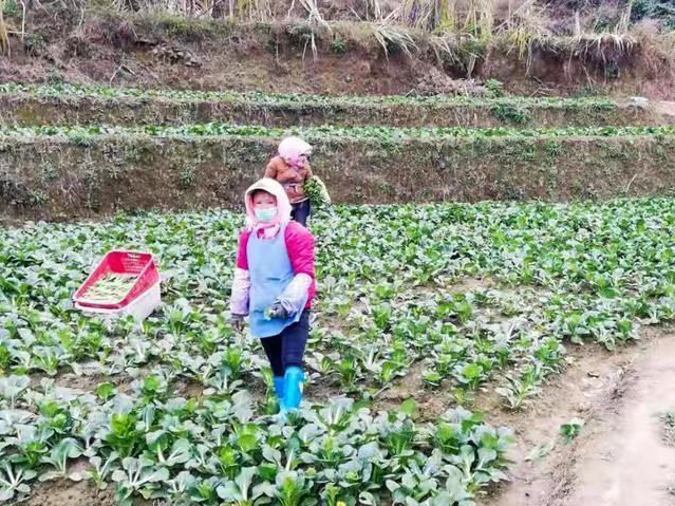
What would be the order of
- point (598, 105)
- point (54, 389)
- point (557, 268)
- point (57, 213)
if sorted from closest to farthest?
point (54, 389), point (557, 268), point (57, 213), point (598, 105)

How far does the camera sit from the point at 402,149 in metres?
14.6

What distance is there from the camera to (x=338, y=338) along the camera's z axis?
562cm

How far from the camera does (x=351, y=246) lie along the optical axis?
9.10 m

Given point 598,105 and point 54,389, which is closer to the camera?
point 54,389

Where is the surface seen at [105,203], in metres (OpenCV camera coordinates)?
(-4.14, -0.88, 11.99)

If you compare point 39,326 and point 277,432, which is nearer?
point 277,432

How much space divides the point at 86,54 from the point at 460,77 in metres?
13.6

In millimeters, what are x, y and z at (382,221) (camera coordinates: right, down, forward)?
(735, -513, 10937)

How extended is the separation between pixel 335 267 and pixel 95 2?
18030mm

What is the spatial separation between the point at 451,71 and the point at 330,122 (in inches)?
405

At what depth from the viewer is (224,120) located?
16.5 meters

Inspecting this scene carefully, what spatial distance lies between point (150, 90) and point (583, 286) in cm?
1509

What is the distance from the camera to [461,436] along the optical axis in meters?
4.01

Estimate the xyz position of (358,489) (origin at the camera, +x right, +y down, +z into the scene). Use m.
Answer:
(0.11, 1.25, 3.56)

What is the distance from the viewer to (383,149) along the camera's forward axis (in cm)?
1442

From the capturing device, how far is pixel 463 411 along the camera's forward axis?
429 cm

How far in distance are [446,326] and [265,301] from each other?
215 cm

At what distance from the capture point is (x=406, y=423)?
4031mm

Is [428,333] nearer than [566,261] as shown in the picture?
Yes

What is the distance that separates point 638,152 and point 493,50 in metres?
10.8

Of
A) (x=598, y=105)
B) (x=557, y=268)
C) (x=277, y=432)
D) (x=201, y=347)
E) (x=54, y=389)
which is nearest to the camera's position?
(x=277, y=432)

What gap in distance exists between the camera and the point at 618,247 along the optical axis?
29.5ft
